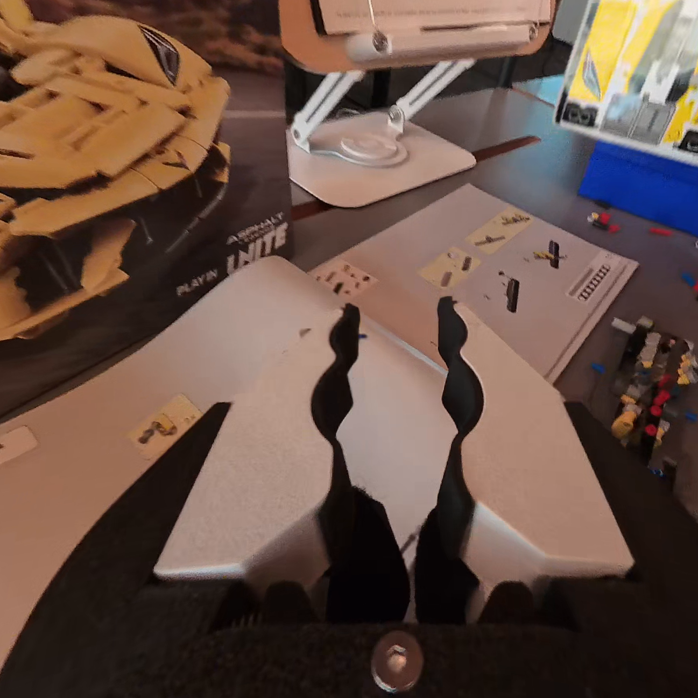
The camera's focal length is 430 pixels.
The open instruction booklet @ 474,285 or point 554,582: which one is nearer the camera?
Point 554,582 is nearer the lens.
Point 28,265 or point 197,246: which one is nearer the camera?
Point 28,265 is closest.
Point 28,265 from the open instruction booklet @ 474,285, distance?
Somewhere around 27.4 cm.
